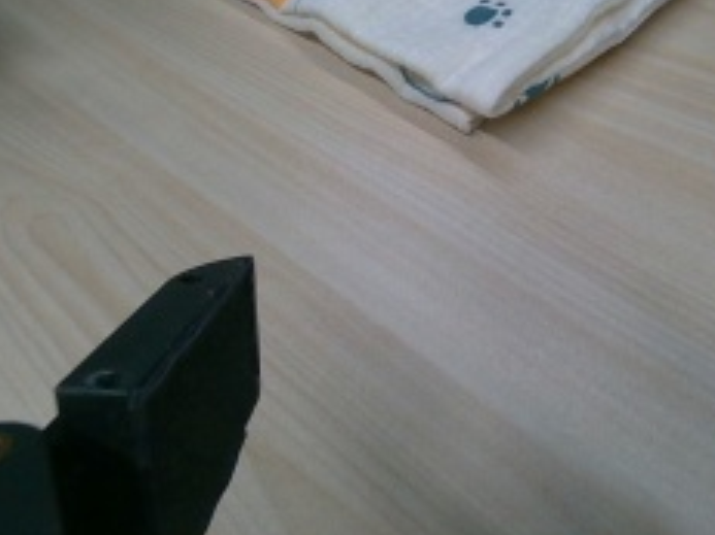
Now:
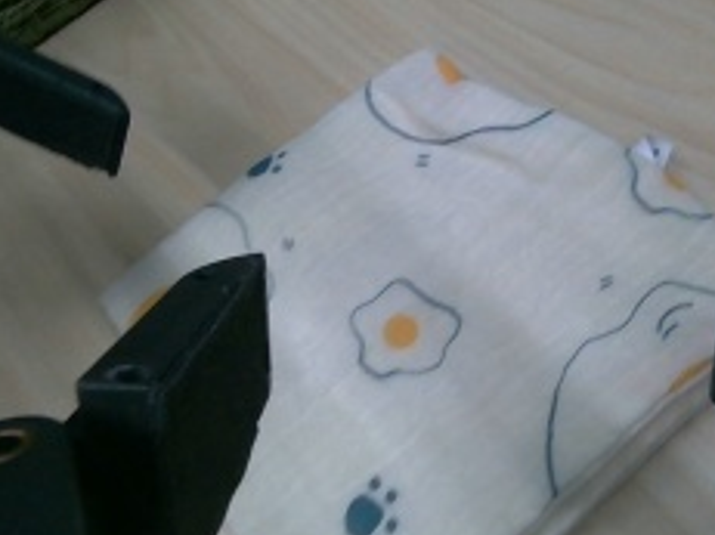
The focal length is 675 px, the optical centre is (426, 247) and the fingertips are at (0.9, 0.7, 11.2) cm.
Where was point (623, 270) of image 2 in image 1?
out of view
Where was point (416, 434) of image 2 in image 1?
out of view
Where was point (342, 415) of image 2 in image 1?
out of view
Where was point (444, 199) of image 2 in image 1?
out of view
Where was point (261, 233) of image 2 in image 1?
out of view
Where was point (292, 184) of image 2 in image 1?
out of view
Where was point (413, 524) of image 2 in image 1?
[524, 8]
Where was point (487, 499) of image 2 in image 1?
out of view
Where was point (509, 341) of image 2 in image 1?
out of view
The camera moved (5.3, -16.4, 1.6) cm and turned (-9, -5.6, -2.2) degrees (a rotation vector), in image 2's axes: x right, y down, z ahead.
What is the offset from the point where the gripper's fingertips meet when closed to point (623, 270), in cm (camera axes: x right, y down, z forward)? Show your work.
Same point in image 1: out of view, so can't triangulate
Depth ≈ 17.5 cm
Right of the camera = (x − centre x) × depth / focal length = (623 − 426) × 17.5 / 675 = 5.1 cm
Down from the camera = (y − centre y) × depth / focal length = (270 − 247) × 17.5 / 675 = 0.6 cm
From the fingertips = (right, down, depth) − fingertips = (5.1, 0.6, 17.5) − (0.9, 0.7, 11.2) = (4.2, -0.1, 6.3) cm
Would closing now pinch that exact spot? no
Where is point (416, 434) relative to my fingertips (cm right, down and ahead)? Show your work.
Same point in image 1: out of view, so can't triangulate
Depth ≈ 17.5 cm
Right of the camera = (x − centre x) × depth / focal length = (416 − 426) × 17.5 / 675 = -0.3 cm
Down from the camera = (y − centre y) × depth / focal length = (434 − 247) × 17.5 / 675 = 4.8 cm
From the fingertips = (right, down, depth) − fingertips = (-0.3, 4.8, 17.5) − (0.9, 0.7, 11.2) = (-1.2, 4.1, 6.3) cm
Would closing now pinch that exact spot? no
